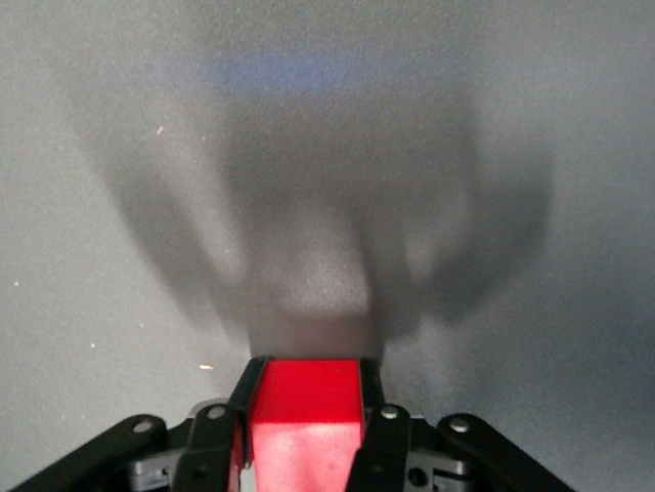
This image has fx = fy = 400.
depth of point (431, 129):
119 millimeters.
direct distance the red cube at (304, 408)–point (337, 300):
38 millimeters.
